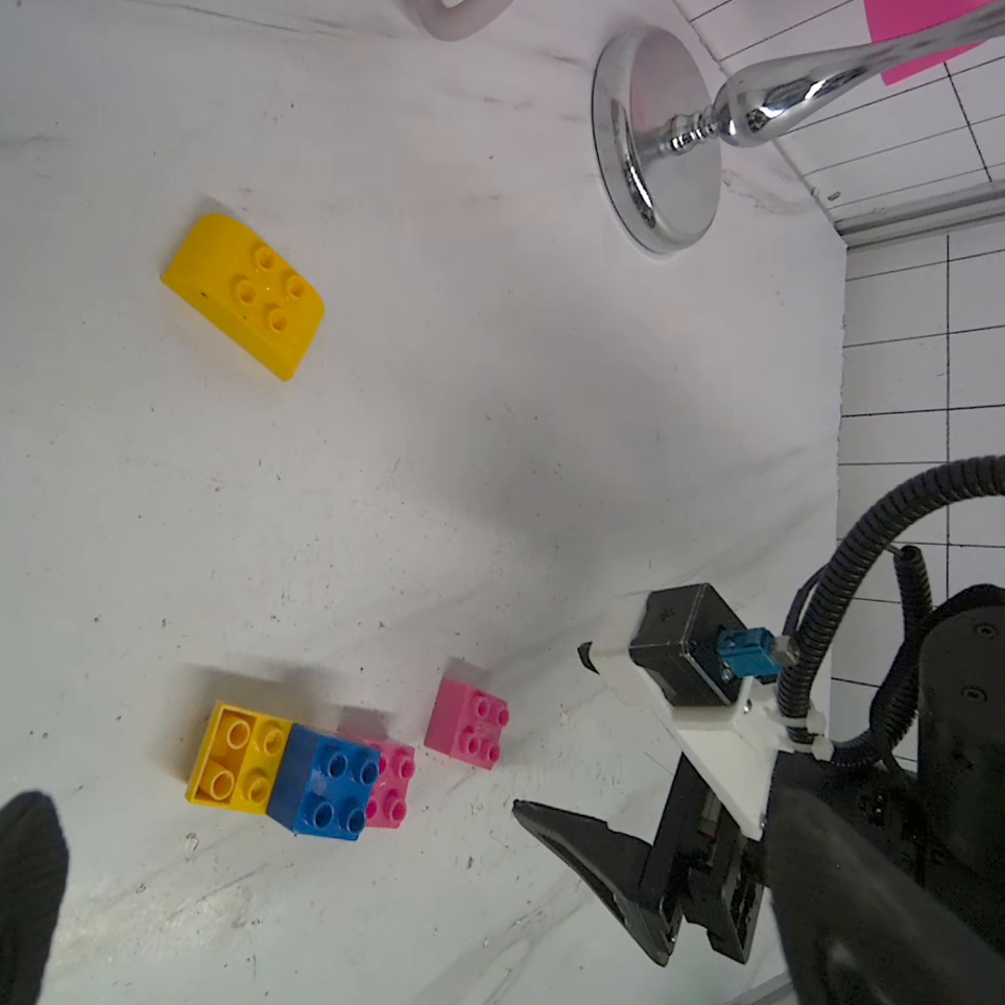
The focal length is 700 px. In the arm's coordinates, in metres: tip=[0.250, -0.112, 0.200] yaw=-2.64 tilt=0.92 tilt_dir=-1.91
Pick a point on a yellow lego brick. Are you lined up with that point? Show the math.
Yellow lego brick: pixel (231, 276)
Spot straight below the gripper: (2, 638)
Error right in the image ≈ 0.068 m
Error up in the image ≈ 0.122 m
Image right, in the arm's axes = (cos(yaw), sin(yaw)) = (cos(-2.64), sin(-2.64)) = (-0.877, -0.481)
Image up, in the arm's axes = (-sin(yaw), cos(yaw)) = (0.481, -0.877)
Move = error right * image right + error up * image up = 0.068 * (-0.877, -0.481) + 0.122 * (0.481, -0.877) = (-0.001, -0.140) m
New position = tip + move = (0.250, -0.112) + (-0.001, -0.140) = (0.249, -0.252) m
Length of the move = sqrt((-0.001)^2 + (-0.140)^2) = 0.140 m
Lined up (within 0.02 m)? 0.140 >= 0.02, so no
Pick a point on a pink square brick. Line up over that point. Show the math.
Pink square brick: pixel (398, 758)
Spot straight below the gripper: (2, 638)
Error right in the image ≈ 0.153 m
Error up in the image ≈ -0.064 m
Image right, in the arm's axes = (cos(yaw), sin(yaw)) = (cos(-2.64), sin(-2.64)) = (-0.877, -0.481)
Image up, in the arm's axes = (-sin(yaw), cos(yaw)) = (0.481, -0.877)
Move = error right * image right + error up * image up = 0.153 * (-0.877, -0.481) + (-0.064) * (0.481, -0.877) = (-0.165, -0.017) m
New position = tip + move = (0.250, -0.112) + (-0.165, -0.017) = (0.085, -0.129) m
Length of the move = sqrt((-0.165)^2 + (-0.017)^2) = 0.166 m
Lined up to begin with (within 0.02 m)? 0.166 >= 0.02, so no
